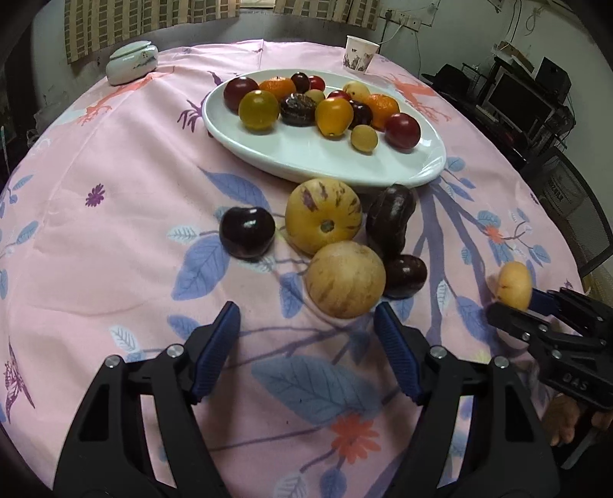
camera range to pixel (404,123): 20.5 cm
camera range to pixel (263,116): 18.8 cm
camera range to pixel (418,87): 40.4 cm
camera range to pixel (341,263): 11.1 cm
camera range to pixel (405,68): 97.4 cm
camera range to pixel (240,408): 9.1 cm
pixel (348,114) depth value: 20.1 cm
